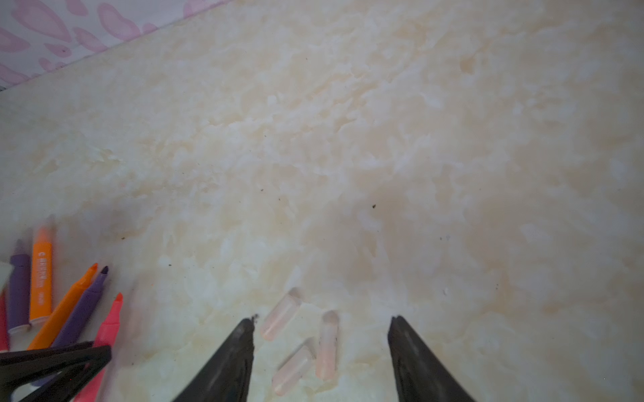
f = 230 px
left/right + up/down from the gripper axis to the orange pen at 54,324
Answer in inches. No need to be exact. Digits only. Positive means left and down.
[12, 5]
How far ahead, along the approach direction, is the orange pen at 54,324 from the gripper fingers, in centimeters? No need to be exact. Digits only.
11
